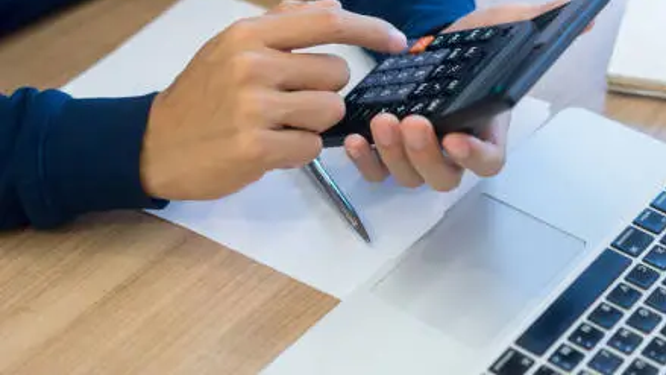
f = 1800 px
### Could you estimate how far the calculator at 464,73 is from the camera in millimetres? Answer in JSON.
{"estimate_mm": 1023}

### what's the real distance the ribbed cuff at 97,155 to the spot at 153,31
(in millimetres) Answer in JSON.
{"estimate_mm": 190}

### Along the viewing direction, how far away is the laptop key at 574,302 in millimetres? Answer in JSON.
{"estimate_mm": 982}

